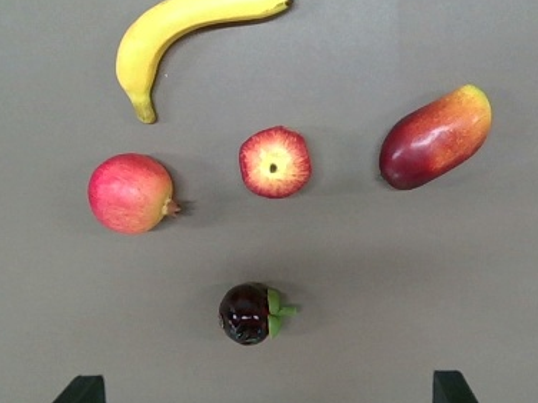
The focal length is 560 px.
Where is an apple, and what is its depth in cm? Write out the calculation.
Pixel: (276, 169)
Edge pixels: (266, 129), (283, 197)
Apparent span = √((283 - 266)² + (197 - 129)²) = 70 px
Real span ≈ 6.4 cm
Distance = focal length × real span / apparent span = 560 × 6.4 / 70 = 51.2 cm
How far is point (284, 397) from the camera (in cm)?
61.5
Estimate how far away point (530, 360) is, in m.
0.600
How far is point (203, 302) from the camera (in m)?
0.595
